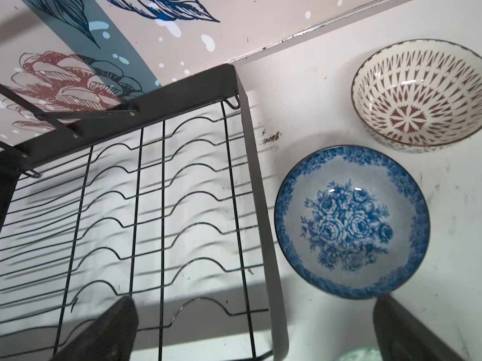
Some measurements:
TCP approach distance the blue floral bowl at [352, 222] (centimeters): 12.7
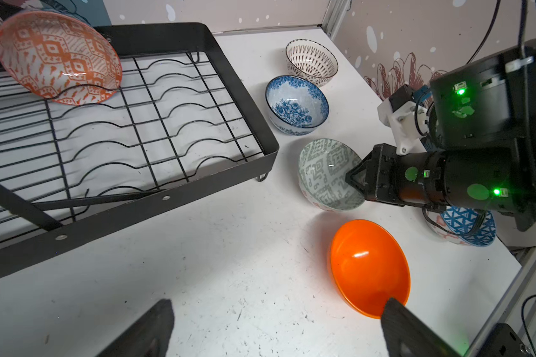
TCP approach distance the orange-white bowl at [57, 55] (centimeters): 28.9
